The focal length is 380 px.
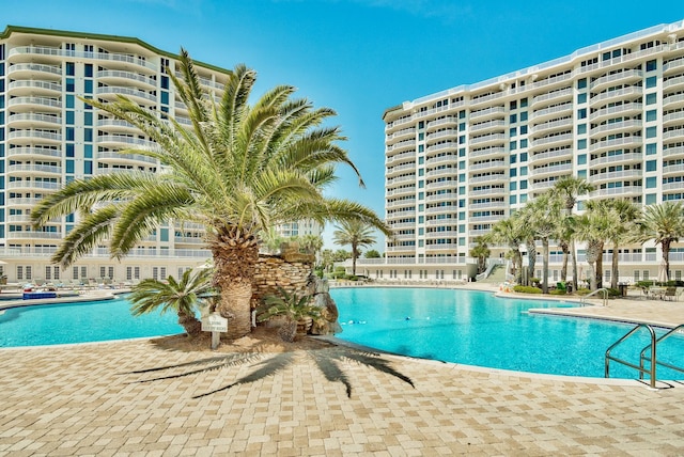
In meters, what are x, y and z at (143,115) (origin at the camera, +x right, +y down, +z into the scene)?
(-5.11, -2.90, 9.66)

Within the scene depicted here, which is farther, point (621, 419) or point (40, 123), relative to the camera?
point (40, 123)

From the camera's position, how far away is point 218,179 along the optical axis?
981cm

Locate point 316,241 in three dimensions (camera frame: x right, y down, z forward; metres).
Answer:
(-4.11, 2.19, 61.44)

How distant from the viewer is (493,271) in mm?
52781

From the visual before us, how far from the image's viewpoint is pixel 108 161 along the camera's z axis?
51875mm

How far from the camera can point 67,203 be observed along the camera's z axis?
948 cm

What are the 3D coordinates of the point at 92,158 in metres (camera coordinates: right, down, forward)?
(-34.36, -9.64, 51.66)

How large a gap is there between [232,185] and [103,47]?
58.0m

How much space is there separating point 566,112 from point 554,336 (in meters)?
50.2

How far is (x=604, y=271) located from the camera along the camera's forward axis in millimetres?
45469

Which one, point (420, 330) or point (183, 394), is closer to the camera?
point (183, 394)

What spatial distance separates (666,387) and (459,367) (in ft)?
11.8

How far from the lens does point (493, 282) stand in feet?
165

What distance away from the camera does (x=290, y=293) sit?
39.5 feet

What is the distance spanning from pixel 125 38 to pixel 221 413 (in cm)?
6173

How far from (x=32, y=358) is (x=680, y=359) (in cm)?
1865

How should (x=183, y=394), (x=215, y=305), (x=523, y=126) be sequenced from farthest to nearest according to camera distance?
(x=523, y=126), (x=215, y=305), (x=183, y=394)

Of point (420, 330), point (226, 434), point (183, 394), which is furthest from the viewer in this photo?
point (420, 330)

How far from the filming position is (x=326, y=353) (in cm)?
950

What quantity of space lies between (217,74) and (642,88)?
60.8 meters

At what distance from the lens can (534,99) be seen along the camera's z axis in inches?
2251
